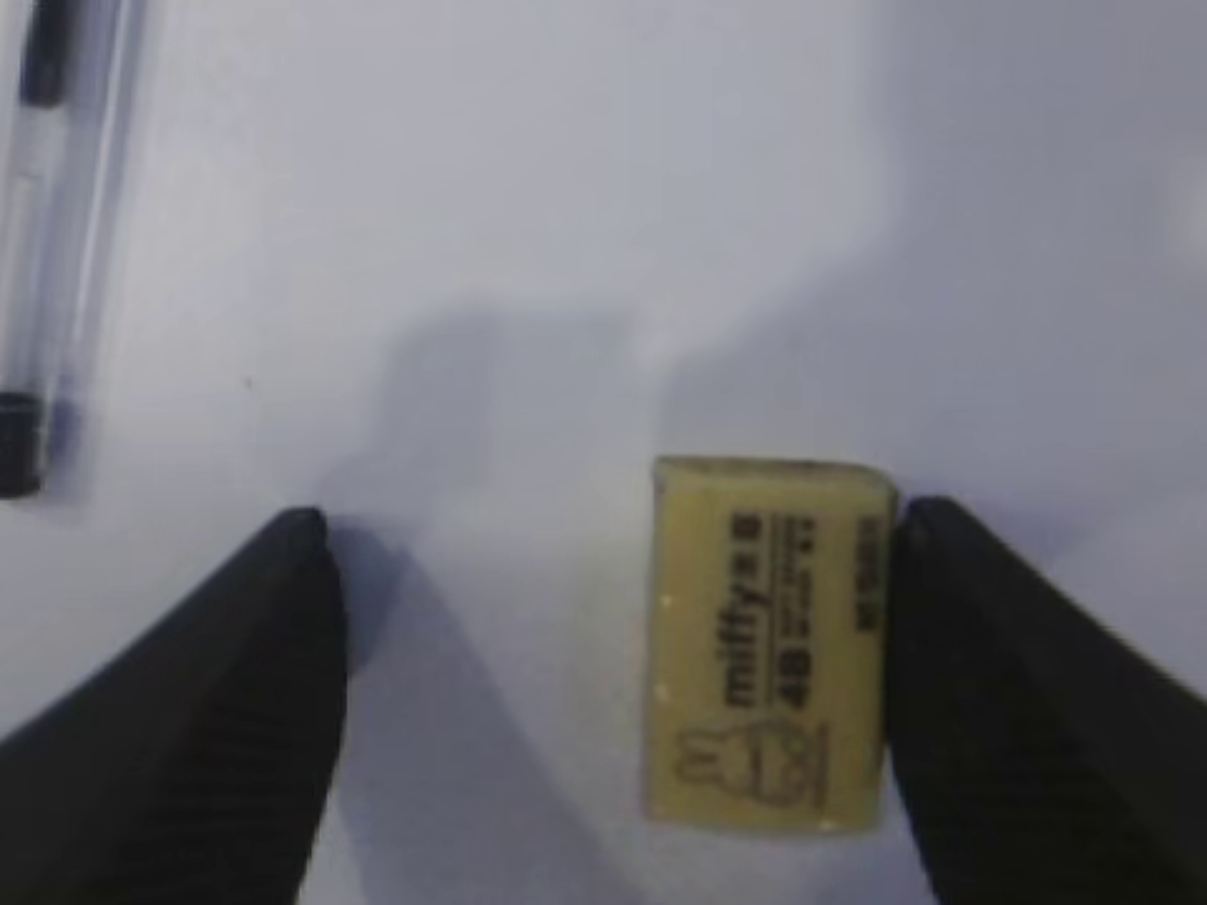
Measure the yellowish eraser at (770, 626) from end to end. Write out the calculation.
Physical size ≈ 3.3 cm
Endpoints: (762, 830), (777, 463)
Apparent size = √((777 - 762)² + (830 - 463)²) = 367 px
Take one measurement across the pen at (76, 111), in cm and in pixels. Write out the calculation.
Physical size ≈ 1.1 cm
Endpoints: (14, 102), (121, 119)
Apparent size = √((121 - 14)² + (119 - 102)²) = 108 px
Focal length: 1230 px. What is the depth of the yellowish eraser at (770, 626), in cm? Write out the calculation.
Depth = focal length · physical size / apparent size = 1230 · 3.3 / 367 = 11.1 cm
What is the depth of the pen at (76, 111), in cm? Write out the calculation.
Depth = focal length · physical size / apparent size = 1230 · 1.1 / 108 = 12.5 cm
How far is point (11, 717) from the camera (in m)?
0.13
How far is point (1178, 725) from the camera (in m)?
0.08
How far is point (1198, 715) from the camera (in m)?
0.08
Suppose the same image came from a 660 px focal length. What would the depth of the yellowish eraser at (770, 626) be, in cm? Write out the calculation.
Depth = focal length · physical size / apparent size = 660 · 3.3 / 367 = 5.9 cm
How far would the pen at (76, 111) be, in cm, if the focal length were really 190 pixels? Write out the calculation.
Depth = focal length · physical size / apparent size = 190 · 1.1 / 108 = 1.9 cm
